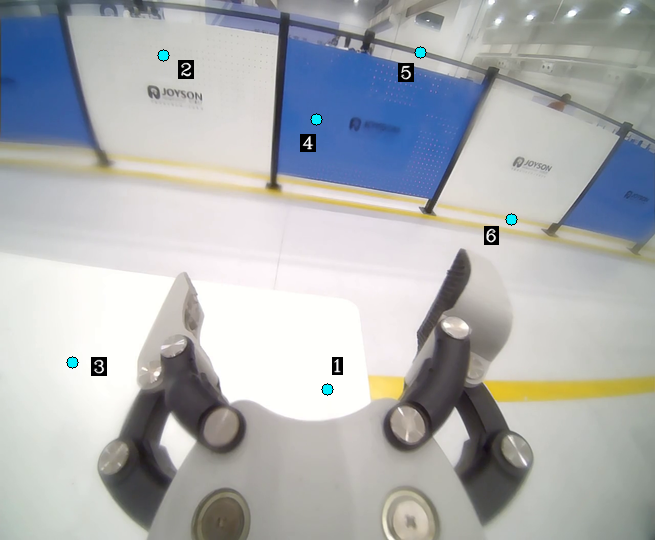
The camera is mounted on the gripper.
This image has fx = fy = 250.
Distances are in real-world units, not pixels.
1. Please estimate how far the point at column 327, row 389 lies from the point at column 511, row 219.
9.4 feet or so.
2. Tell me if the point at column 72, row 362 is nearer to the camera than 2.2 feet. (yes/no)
yes
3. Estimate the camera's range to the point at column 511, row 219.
Approximately 8.0 feet.
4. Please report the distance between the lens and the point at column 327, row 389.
Looks like 1.2 feet.
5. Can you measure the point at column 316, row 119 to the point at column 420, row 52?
Around 2.7 feet, point to point.
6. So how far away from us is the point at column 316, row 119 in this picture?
5.9 feet.
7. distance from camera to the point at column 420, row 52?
5.2 feet, roughly.
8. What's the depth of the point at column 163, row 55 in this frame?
Roughly 5.0 feet.
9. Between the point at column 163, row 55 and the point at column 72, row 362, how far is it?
About 6.7 feet, straight-line.
